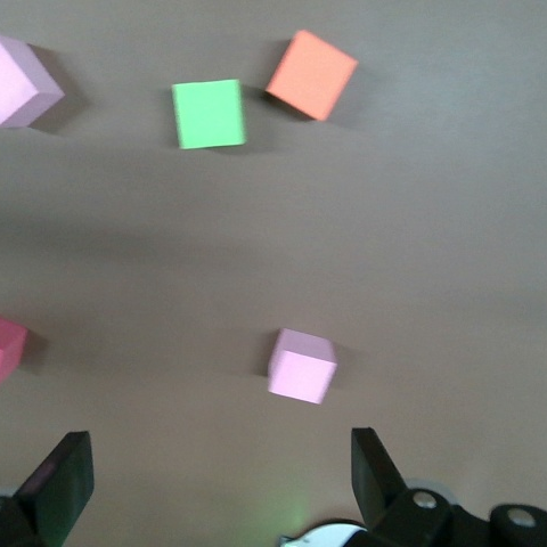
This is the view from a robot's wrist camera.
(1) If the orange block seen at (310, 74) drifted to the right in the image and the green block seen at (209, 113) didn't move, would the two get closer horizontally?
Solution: no
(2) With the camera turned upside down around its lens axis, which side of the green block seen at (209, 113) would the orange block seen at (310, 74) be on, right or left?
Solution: left
